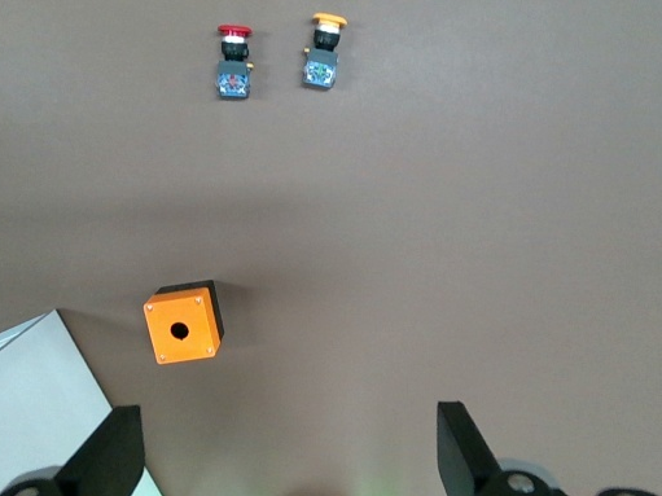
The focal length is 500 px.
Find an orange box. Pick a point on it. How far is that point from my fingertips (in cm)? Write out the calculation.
Where the fingertips would meet: pixel (290, 412), depth ≈ 16.4 cm
Orange box: pixel (183, 317), depth ≈ 59.2 cm
Forward = object depth - fingertip depth = 59.2 - 16.4 = 42.8 cm
Right of the fingertips ≈ -15.4 cm
Down from the fingertips ≈ 4.4 cm
Distance = √(forward² + right² + down²) = √(42.8² + (-15.4)² + 4.4²) = 45.7 cm
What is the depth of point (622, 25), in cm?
57.6
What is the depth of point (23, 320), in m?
0.656
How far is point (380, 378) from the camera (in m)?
0.678
